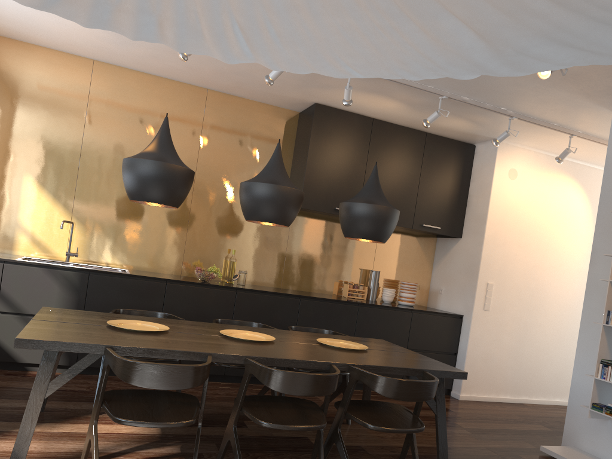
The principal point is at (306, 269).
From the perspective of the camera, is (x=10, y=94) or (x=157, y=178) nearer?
(x=157, y=178)

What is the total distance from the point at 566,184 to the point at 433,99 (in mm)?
2276

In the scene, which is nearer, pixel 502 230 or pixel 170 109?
pixel 170 109

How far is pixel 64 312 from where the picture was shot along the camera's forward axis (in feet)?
10.8

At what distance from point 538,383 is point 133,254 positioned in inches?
182

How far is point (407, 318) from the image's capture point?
5.49 m

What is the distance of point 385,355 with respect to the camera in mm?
3467

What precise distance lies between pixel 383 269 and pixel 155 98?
307 cm

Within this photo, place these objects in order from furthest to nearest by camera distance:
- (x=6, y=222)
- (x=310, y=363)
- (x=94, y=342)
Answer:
(x=6, y=222)
(x=310, y=363)
(x=94, y=342)

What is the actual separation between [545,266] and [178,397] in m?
4.63

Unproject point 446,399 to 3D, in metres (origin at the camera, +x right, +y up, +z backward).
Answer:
(1.47, -1.36, -5.53)

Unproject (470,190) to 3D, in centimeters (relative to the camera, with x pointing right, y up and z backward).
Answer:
(184, 88, -591)

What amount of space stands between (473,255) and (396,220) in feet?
8.26

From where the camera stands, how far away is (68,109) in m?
4.88

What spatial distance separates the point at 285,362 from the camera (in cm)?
284

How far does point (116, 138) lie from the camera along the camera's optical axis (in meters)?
5.04

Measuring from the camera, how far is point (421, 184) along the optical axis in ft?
18.7

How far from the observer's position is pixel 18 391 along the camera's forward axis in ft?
12.3

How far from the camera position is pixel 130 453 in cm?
297

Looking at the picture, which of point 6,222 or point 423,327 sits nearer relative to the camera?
point 6,222

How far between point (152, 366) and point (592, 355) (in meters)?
3.51

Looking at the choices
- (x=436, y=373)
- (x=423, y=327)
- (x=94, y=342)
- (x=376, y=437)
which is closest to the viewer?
(x=94, y=342)

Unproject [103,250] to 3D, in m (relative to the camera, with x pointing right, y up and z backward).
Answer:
(-1.95, 0.18, -5.07)
